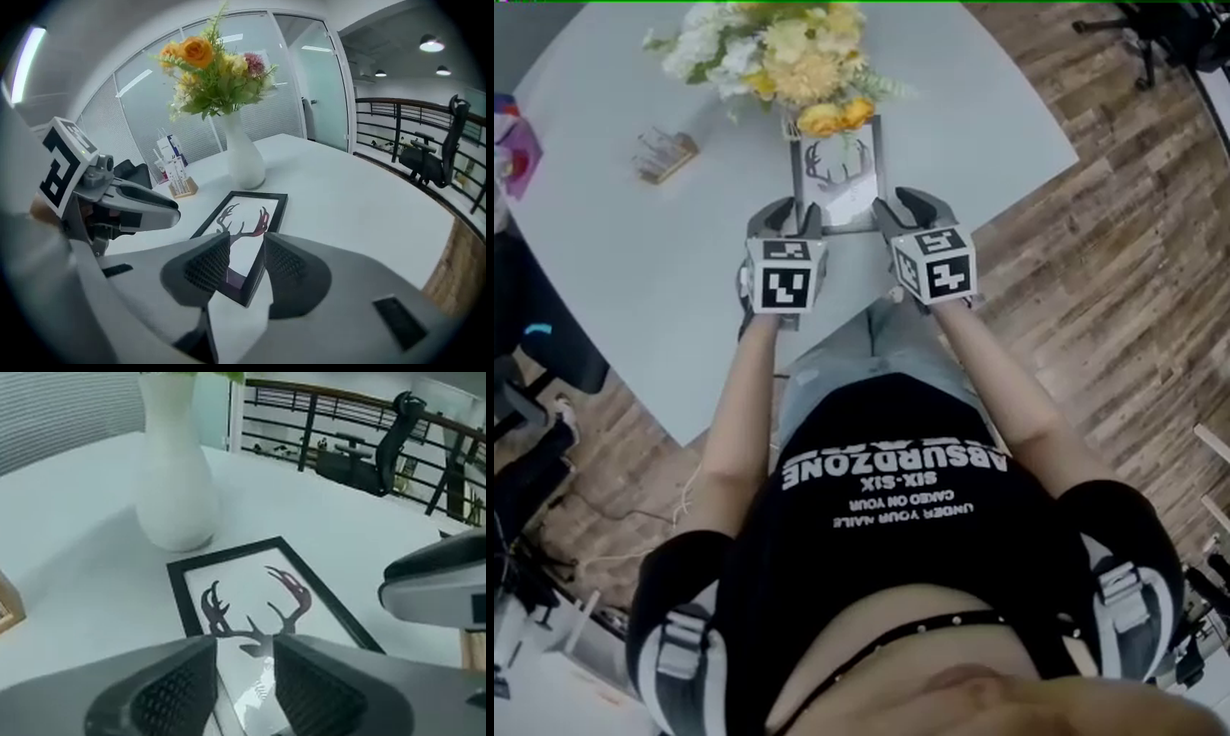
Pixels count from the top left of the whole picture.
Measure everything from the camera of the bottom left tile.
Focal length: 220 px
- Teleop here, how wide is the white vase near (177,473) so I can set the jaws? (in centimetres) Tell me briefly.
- From the image, the width of the white vase near (177,473) is estimated at 7.0 centimetres.
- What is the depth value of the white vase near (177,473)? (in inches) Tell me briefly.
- From the lens, the white vase near (177,473) is about 8.7 inches away.
